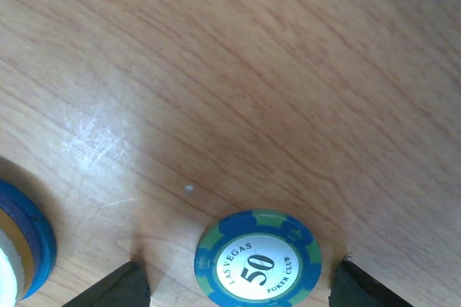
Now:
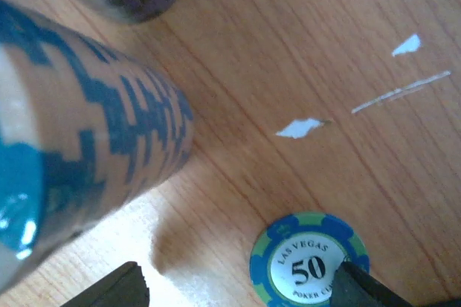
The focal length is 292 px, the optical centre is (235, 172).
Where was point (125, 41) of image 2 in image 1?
out of view
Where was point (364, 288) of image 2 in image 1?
on the gripper
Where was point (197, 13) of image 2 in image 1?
out of view
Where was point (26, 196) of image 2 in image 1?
out of view
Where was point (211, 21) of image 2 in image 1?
out of view
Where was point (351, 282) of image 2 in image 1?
on the gripper
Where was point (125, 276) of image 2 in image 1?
on the gripper
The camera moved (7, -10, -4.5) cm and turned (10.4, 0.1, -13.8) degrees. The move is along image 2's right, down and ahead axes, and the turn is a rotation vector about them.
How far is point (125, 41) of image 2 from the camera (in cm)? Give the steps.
In image 1: out of view, so can't triangulate
Depth ≈ 9.1 cm
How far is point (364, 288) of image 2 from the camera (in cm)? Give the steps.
In image 1: it moves with the camera, so can't triangulate
Depth ≈ 7.0 cm
